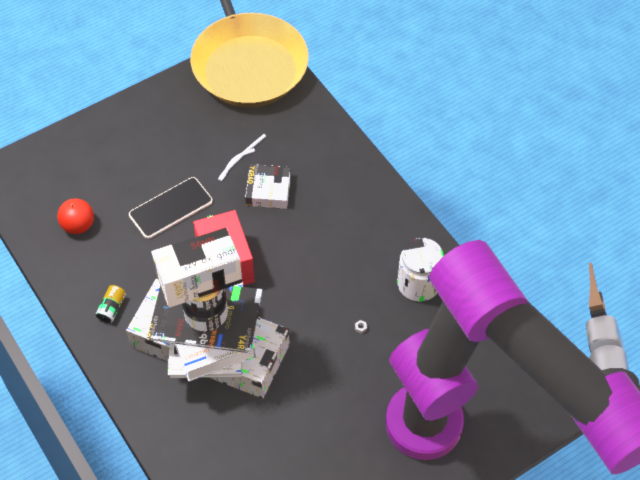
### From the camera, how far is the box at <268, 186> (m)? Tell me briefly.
The box at <268, 186> is at a depth of 2.30 m.

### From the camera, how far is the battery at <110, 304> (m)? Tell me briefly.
The battery at <110, 304> is at a depth of 2.16 m.

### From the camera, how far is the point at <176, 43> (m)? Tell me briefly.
The point at <176, 43> is at a depth of 3.70 m.

